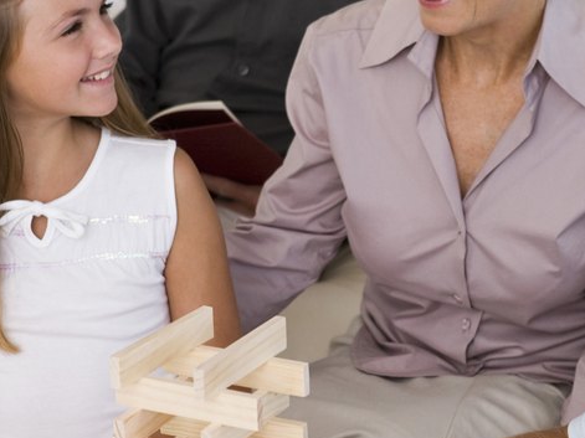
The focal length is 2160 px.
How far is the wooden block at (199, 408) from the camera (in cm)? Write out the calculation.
Edges: (118, 392), (277, 414)
Actual span ≈ 12.4 cm
Span in the image = sqrt((277 - 118)^2 + (414 - 392)^2) = 161 px
Distance = focal length * actual span / span in the image = 2160 * 12.4 / 161 = 166.4 cm
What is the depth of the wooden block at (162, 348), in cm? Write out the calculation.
Edges: (112, 375), (212, 318)
Actual span ≈ 9.1 cm
Span in the image = sqrt((212 - 112)^2 + (375 - 318)^2) = 115 px
Distance = focal length * actual span / span in the image = 2160 * 9.1 / 115 = 170.9 cm
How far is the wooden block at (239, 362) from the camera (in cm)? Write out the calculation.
Edges: (193, 388), (286, 330)
Actual span ≈ 8.5 cm
Span in the image = sqrt((286 - 193)^2 + (388 - 330)^2) = 110 px
Distance = focal length * actual span / span in the image = 2160 * 8.5 / 110 = 166.9 cm
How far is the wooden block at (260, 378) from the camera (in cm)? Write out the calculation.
Edges: (162, 366), (309, 390)
Actual span ≈ 11.7 cm
Span in the image = sqrt((309 - 162)^2 + (390 - 366)^2) = 149 px
Distance = focal length * actual span / span in the image = 2160 * 11.7 / 149 = 169.6 cm
